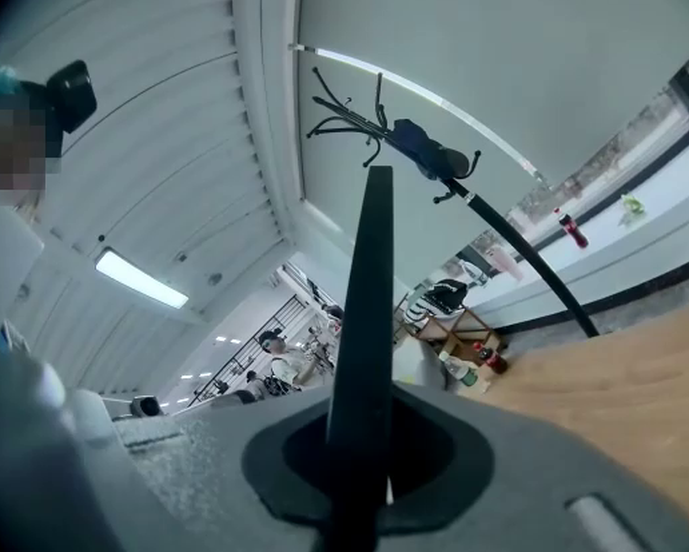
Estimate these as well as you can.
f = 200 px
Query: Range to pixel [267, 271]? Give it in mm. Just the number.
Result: 3355
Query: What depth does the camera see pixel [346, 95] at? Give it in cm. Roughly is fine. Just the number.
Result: 115
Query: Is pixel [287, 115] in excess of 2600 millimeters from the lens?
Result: Nope
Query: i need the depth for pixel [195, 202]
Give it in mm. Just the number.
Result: 1812
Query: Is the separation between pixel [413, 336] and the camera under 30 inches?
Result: Nope
